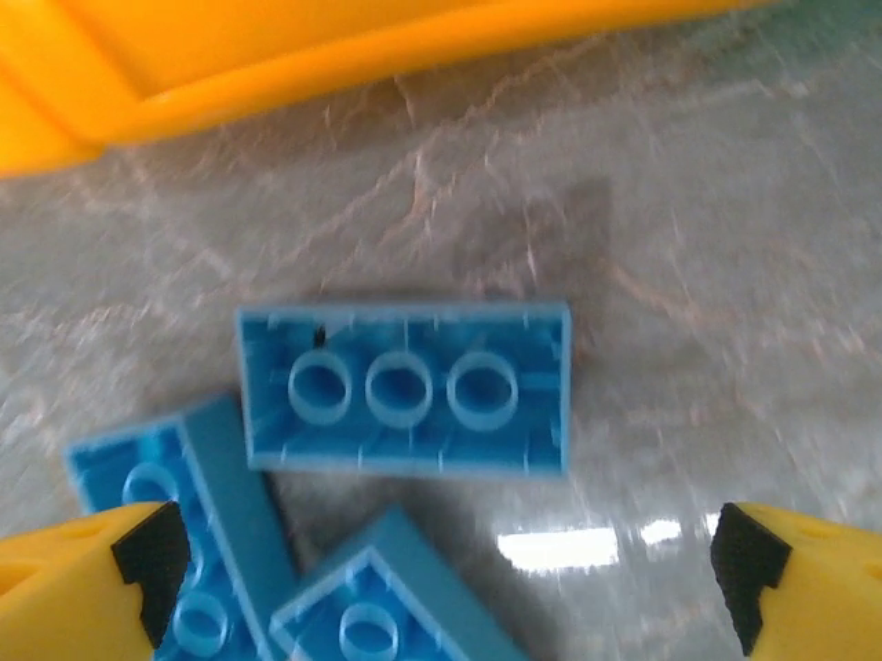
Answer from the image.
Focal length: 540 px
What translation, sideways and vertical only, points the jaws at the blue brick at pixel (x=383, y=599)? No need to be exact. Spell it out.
left by one centimetre, down by three centimetres
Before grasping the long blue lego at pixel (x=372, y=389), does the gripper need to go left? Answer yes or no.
yes
